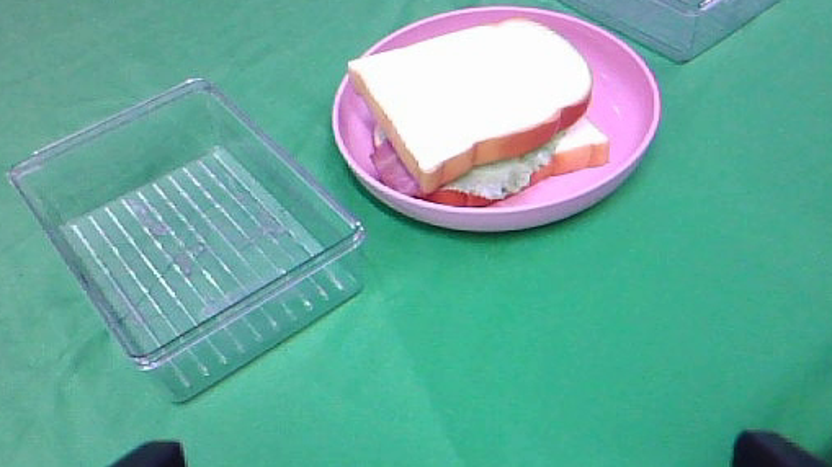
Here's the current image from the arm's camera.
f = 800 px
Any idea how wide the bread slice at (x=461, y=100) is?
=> Roughly 13.4 cm
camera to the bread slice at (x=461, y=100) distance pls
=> Roughly 48.7 cm
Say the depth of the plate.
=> Roughly 53.9 cm
